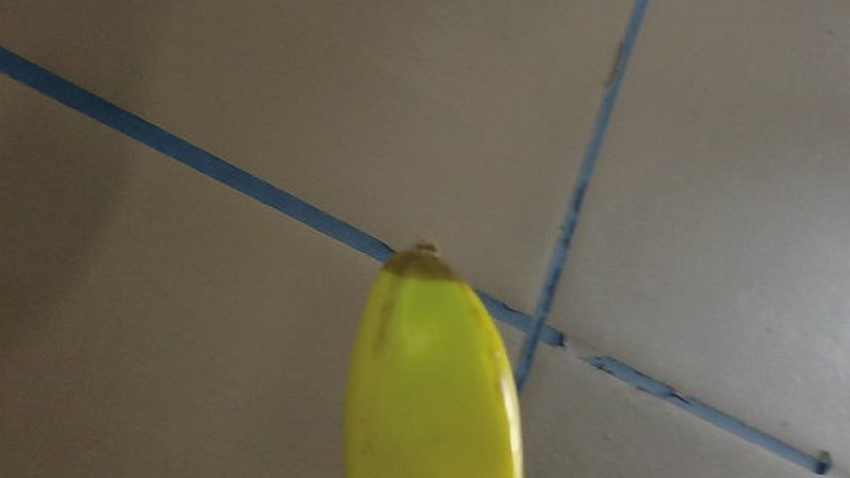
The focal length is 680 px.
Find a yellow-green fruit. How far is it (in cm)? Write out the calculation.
Position in the image: (431, 403)
Edge pixels: (349, 382), (513, 382)
Apparent size = 513 - 349 = 164 px
True size ≈ 3.2 cm
Depth = focal length * true size / apparent size = 680 * 3.2 / 164 = 13.3 cm
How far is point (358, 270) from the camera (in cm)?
36.3
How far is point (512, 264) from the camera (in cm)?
40.5
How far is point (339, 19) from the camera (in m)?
0.362
